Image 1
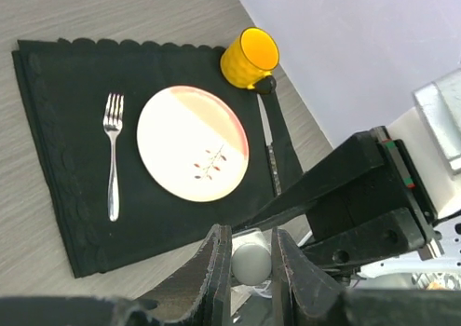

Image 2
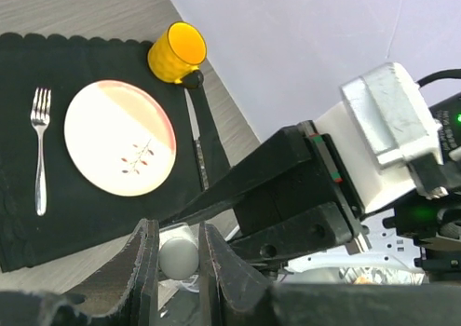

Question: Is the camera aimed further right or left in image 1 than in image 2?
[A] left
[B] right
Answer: A

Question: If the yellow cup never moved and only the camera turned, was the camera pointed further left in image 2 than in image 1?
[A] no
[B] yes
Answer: A

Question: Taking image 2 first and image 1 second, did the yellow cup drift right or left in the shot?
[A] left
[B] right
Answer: B

